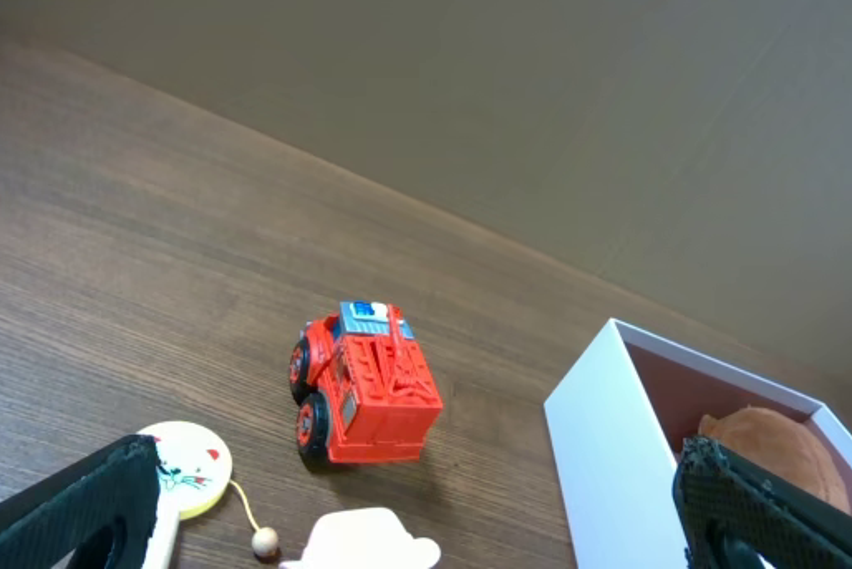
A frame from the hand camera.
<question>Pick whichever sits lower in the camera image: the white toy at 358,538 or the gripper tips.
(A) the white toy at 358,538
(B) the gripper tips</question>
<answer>A</answer>
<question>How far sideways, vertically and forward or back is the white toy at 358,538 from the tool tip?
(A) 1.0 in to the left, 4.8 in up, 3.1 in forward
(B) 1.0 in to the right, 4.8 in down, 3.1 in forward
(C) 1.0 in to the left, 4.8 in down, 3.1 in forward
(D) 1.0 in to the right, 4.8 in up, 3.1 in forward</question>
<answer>C</answer>
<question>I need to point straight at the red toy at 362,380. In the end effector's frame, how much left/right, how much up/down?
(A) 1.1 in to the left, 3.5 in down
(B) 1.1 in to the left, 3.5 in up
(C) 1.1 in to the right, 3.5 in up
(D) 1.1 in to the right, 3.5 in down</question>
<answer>A</answer>
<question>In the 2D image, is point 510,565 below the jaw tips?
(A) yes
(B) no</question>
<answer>A</answer>
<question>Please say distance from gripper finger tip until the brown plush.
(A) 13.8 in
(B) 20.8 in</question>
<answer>A</answer>
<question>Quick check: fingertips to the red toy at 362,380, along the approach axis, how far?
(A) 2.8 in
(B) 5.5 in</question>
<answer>B</answer>
